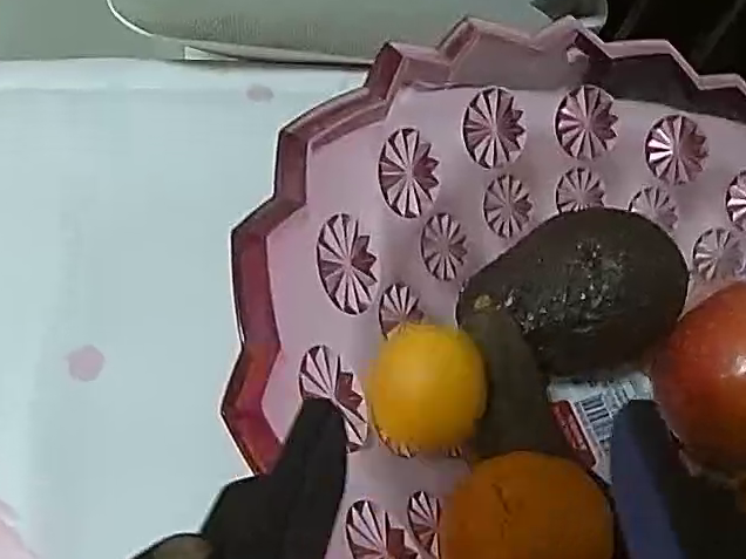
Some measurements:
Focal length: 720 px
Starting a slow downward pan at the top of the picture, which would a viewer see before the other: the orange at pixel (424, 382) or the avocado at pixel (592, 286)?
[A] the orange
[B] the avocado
[B]

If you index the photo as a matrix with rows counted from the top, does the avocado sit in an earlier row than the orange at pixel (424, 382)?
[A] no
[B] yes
[B]

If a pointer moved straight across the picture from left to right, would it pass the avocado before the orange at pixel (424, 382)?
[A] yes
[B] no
[B]

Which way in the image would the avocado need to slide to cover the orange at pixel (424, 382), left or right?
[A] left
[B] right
[A]

